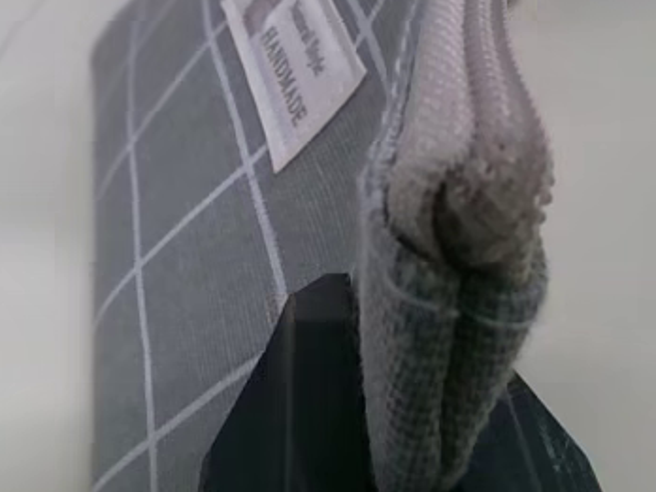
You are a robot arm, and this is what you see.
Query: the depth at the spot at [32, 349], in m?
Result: Around 0.181 m.
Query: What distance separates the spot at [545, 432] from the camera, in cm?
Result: That's 6.7 cm.
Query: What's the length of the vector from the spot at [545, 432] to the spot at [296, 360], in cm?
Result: Somewhere around 2.3 cm.
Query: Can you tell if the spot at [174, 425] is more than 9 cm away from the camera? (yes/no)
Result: Yes.
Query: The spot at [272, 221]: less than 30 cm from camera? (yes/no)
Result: Yes.
